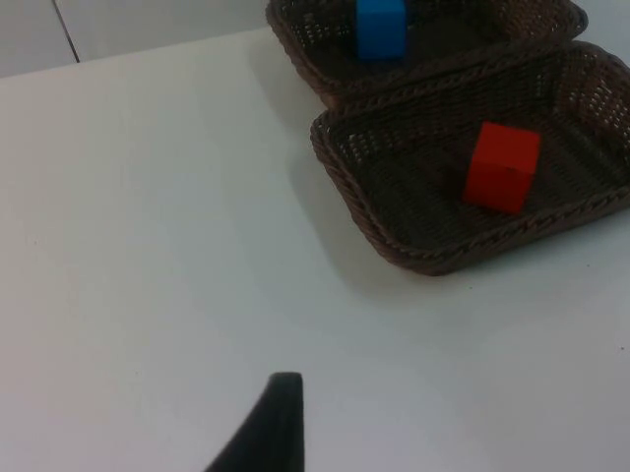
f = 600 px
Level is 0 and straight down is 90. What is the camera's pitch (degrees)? 49°.
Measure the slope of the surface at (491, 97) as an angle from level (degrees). 72°.
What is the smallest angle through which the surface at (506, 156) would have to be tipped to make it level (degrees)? 1°.
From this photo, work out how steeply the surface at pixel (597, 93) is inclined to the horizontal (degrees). 73°.
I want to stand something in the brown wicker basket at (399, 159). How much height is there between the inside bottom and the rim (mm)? 52 millimeters.
